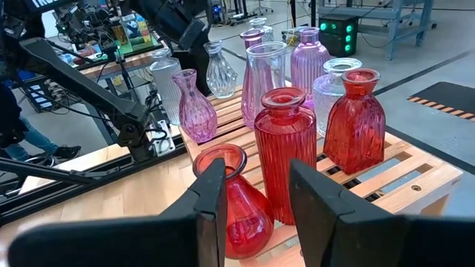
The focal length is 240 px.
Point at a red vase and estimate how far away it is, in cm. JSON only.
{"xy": [353, 147], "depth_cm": 27.0}
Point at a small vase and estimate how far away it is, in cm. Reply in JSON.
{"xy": [198, 118], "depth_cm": 37.0}
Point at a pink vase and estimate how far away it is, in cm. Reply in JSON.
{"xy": [310, 55], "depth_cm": 37.0}
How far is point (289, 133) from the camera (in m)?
0.193
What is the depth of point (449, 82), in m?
2.290
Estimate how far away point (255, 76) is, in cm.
35.0
